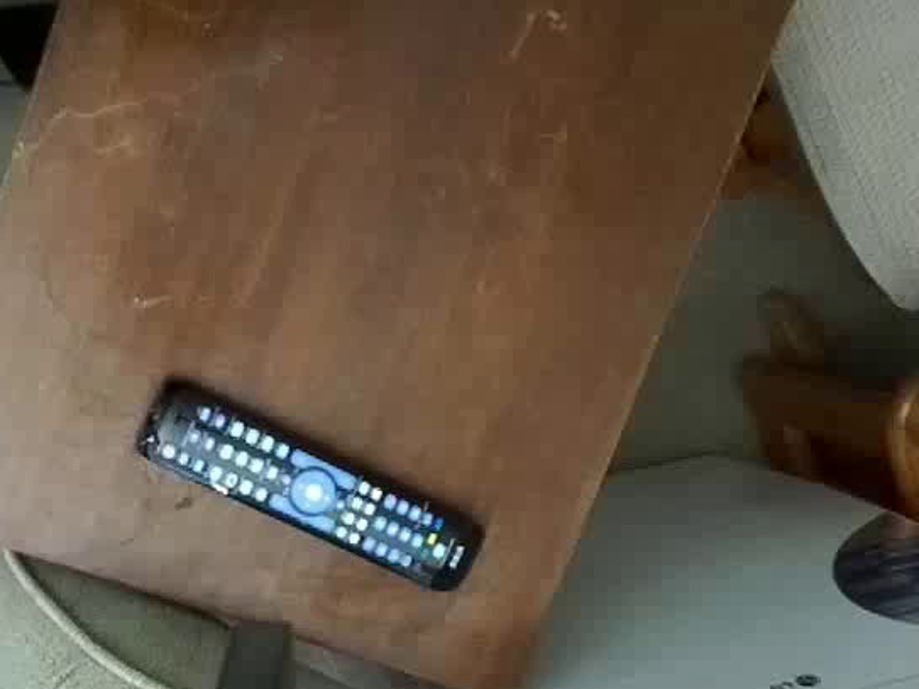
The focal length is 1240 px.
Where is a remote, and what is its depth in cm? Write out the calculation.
Position in the image: (214, 444)
Edge pixels: (150, 415), (472, 560)
Span in pixels = sqrt((472 - 150)**2 + (560 - 415)**2) = 353 px
Physical span ~ 21.2 cm
Distance = focal length * physical span / span in pixels = 1240 * 21.2 / 353 = 74.5 cm
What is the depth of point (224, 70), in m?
0.696
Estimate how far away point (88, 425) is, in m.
0.724
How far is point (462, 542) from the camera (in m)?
0.761
